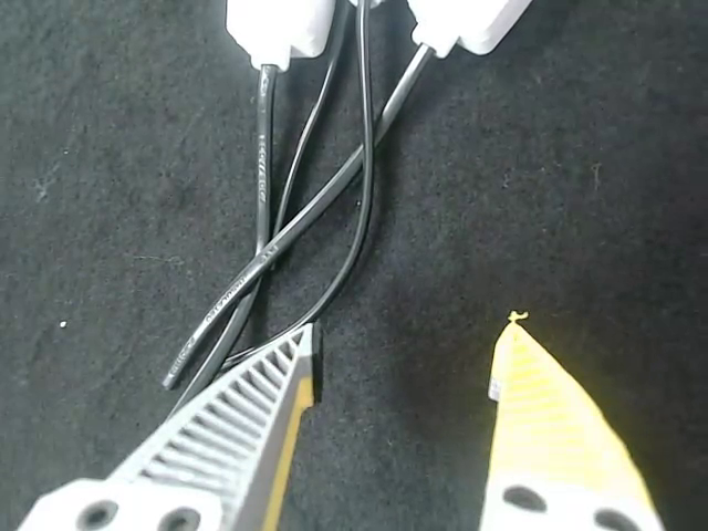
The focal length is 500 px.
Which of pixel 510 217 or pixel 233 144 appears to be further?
pixel 233 144

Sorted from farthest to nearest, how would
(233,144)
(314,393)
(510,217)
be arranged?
(233,144)
(510,217)
(314,393)

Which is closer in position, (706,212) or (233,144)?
(706,212)

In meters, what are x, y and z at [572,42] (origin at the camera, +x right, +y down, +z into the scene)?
(0.065, -0.061, 0.142)

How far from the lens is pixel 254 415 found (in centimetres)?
9.5

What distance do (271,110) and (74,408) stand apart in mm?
122

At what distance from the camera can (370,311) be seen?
0.488 ft

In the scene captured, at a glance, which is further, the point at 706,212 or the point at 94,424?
the point at 94,424

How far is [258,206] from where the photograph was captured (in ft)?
0.523

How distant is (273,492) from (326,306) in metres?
0.067

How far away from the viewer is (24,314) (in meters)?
0.186

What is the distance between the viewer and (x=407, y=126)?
0.499 feet

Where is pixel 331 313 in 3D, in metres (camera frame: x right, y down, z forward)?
(-0.003, 0.017, 0.152)

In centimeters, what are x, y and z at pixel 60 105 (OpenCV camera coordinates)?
(-10.7, -5.8, 19.2)

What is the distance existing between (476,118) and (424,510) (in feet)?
0.364

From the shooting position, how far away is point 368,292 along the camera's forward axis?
0.150 m

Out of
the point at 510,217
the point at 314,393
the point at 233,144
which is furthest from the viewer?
the point at 233,144

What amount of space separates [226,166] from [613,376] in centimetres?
13.0

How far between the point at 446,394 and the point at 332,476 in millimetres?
41

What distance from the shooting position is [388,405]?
144 millimetres

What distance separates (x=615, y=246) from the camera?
13.2 cm

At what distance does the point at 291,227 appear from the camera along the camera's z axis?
0.499 ft

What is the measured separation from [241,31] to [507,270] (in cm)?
10.6
